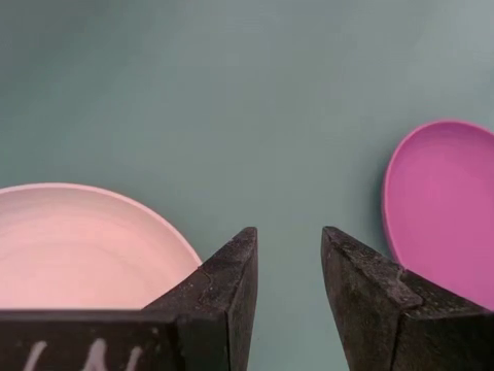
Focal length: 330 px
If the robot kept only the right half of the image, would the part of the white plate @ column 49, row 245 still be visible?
no
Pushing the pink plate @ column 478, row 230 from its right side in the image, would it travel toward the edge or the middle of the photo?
the middle
